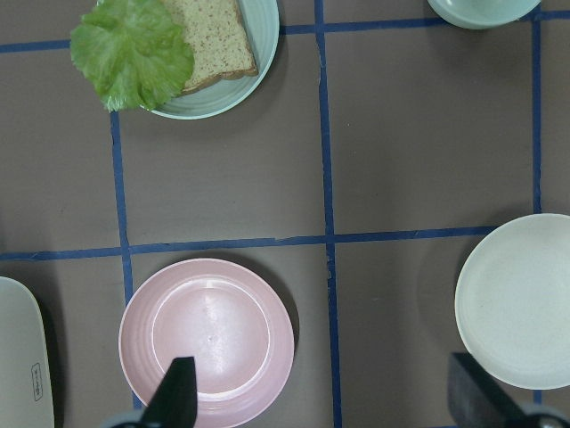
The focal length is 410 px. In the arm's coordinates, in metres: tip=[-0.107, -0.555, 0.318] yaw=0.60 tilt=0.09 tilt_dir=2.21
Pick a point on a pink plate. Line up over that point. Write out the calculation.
Pink plate: pixel (206, 339)
Where the gripper would land: (301, 257)
Gap right in the picture ≈ -0.116 m
Gap up in the picture ≈ -0.097 m
Picture right, in the arm's axes = (cos(yaw), sin(yaw)) = (cos(0.60), sin(0.60)) = (0.825, 0.565)
Picture up, in the arm's axes = (-sin(yaw), cos(yaw)) = (-0.565, 0.825)
Move = gap right · picture right + gap up · picture up = -0.116 · (0.825, 0.565) + (-0.097) · (-0.565, 0.825) = (-0.041, -0.146) m
Target = tip + move = (-0.107, -0.555) + (-0.041, -0.146) = (-0.148, -0.701) m
Distance to move = √((-0.041)² + (-0.146)²) = 0.152 m
Lined up before the move (within 0.02 m)? 0.152 ≥ 0.02, so no
